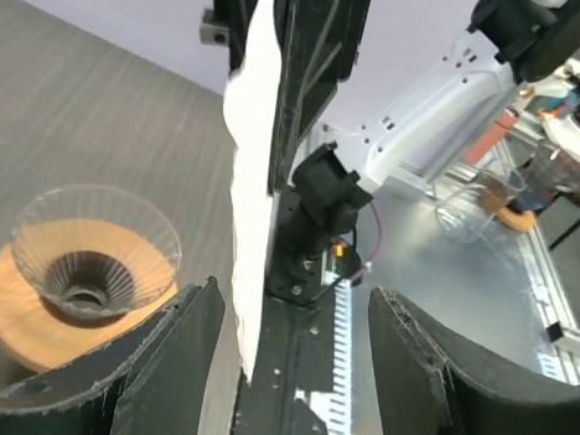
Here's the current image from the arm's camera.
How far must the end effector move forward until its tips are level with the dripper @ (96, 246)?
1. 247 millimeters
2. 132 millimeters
2
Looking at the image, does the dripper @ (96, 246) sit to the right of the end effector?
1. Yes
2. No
2
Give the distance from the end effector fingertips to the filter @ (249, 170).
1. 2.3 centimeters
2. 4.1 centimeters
2
